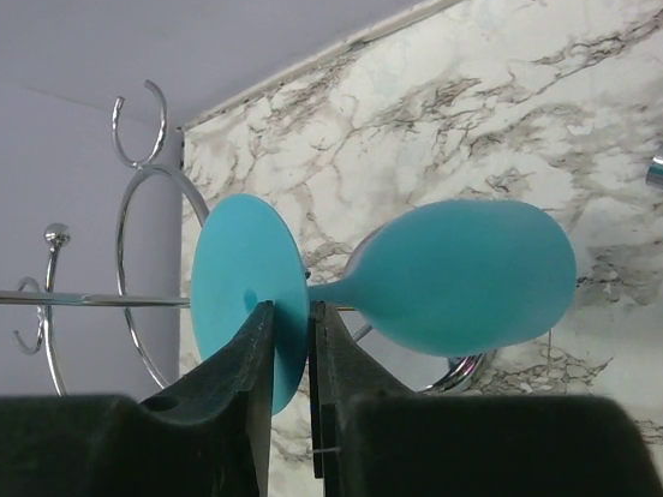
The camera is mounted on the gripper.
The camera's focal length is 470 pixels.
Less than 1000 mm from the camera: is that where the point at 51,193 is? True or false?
True.
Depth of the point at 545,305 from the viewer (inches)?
Approx. 9.5 in.
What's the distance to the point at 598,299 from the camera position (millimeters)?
Approx. 305 mm.
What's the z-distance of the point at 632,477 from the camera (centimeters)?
Approx. 3.0 cm.
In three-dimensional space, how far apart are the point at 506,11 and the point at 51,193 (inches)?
Approx. 21.5 in.
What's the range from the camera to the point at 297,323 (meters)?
Approx. 0.135 m.
